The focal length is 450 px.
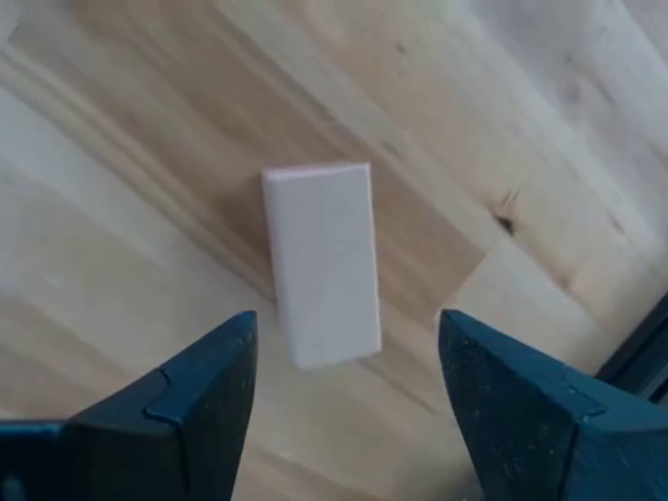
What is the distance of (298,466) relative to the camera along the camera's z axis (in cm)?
17.4

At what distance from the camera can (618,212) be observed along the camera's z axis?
18.2 centimetres

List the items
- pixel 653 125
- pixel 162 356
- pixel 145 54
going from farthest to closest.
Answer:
pixel 653 125, pixel 162 356, pixel 145 54

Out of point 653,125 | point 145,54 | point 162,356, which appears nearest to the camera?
point 145,54

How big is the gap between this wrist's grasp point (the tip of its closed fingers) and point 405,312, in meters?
0.06

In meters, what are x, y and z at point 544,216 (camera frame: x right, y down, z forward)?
(0.080, -0.013, 0.175)

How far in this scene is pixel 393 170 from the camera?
15.6 cm

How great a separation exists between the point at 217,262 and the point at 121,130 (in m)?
0.05

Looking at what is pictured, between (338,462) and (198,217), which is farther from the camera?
(338,462)

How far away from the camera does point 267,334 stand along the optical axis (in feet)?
0.52

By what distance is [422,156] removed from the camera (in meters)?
0.16

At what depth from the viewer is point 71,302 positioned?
140 mm

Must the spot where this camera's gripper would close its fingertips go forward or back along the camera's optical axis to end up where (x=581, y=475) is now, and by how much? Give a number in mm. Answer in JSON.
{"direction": "back", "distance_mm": 49}

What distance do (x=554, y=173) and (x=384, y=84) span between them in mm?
74

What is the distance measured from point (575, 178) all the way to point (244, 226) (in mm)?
125

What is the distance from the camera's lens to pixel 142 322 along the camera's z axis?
147 millimetres

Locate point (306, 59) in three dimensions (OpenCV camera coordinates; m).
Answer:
(-0.009, -0.060, 0.141)

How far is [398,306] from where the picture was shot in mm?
169

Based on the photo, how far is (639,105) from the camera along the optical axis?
0.17 metres

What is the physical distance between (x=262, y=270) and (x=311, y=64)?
0.07 m

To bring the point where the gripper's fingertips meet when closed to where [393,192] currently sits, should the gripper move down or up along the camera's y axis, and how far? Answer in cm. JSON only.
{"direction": "up", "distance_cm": 3.9}

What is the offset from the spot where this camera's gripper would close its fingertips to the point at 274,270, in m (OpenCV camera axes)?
(-0.024, -0.012, 0.037)

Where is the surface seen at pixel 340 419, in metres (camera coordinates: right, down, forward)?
(0.002, 0.065, 0.174)

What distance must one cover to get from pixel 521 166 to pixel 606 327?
8.2 cm

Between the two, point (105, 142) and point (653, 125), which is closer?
point (105, 142)

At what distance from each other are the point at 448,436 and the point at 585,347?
68 millimetres

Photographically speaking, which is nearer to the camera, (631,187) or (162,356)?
(162,356)
